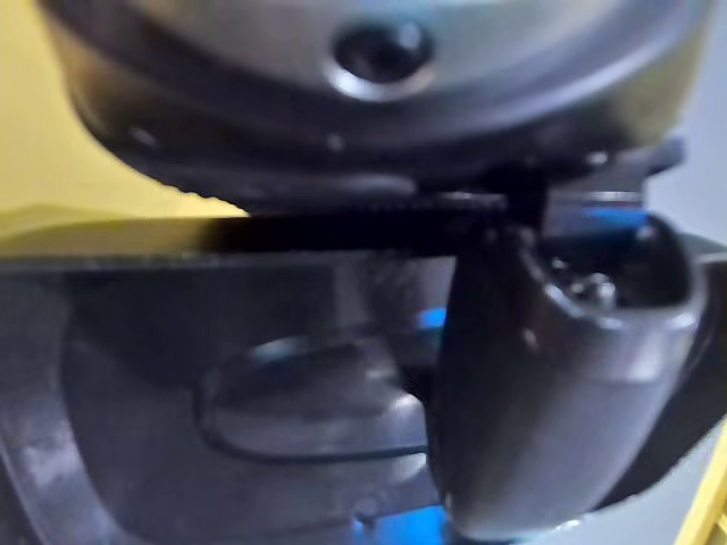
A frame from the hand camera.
Find the distance between point (453,202) and point (43,114).
Options: 0.206 meters | 0.125 meters
=> 0.125 meters
Find the distance between point (99,504) and point (478,263).
Options: 0.091 meters | 0.166 meters | 0.049 meters | 0.303 meters
=> 0.166 meters
Find the distance between point (350,523) and point (131,241).
Options: 0.233 meters | 0.118 meters | 0.166 meters
=> 0.118 meters
How far back from the lens is point (453,202)?
Options: 0.043 meters | 0.065 meters
=> 0.065 meters
What's the depth to point (43,114)?
Options: 0.034 meters | 0.058 meters | 0.099 meters | 0.168 meters
=> 0.099 meters
which is deeper point (131,241) or point (350,523)
Options: point (350,523) | point (131,241)
=> point (350,523)
From the camera's point of view, is point (315,195) or point (99,504) farther away?
Options: point (99,504) | point (315,195)
=> point (99,504)
